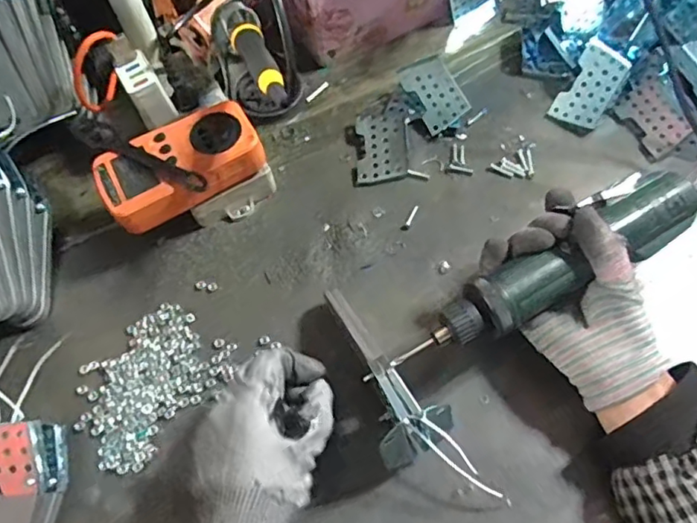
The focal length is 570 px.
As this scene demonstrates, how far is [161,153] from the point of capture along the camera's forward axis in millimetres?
460

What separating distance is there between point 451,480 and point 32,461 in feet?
0.901

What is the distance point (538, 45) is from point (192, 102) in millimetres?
348

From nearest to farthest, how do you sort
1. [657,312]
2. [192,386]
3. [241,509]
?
[241,509] → [192,386] → [657,312]

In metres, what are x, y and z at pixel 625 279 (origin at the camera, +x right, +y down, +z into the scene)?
(0.181, 0.011, 0.369)

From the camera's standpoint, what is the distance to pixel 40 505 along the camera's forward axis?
1.235 feet

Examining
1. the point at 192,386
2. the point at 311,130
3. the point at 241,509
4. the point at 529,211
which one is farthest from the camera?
the point at 311,130

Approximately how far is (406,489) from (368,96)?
0.369 metres

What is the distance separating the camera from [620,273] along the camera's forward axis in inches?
14.52

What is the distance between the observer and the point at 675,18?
56.0 cm

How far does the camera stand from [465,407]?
1.364 ft

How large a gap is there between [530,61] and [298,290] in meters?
0.338

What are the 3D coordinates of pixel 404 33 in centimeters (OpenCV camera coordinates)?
(6.0, -24.2, 60.9)

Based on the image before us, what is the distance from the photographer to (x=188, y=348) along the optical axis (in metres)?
0.453

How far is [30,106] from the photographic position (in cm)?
45.8

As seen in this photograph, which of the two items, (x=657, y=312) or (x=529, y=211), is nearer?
(x=529, y=211)

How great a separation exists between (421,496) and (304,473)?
0.327ft

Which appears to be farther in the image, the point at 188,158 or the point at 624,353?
the point at 188,158

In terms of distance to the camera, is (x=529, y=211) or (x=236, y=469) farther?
(x=529, y=211)

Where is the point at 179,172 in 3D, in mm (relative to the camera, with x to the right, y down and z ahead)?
(-131, -69, 447)

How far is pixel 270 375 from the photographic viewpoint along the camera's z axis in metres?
0.356

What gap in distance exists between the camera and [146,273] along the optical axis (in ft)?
1.619

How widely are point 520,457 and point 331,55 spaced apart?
414 millimetres
